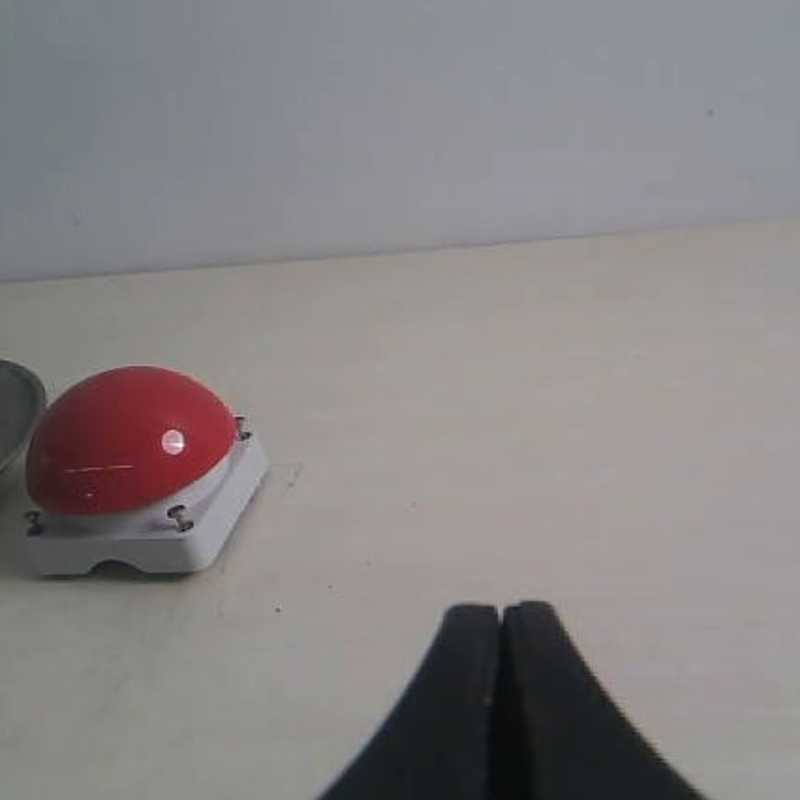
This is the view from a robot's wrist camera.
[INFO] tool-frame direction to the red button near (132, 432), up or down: down
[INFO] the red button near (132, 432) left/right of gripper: left
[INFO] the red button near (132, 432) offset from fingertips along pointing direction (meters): 0.265
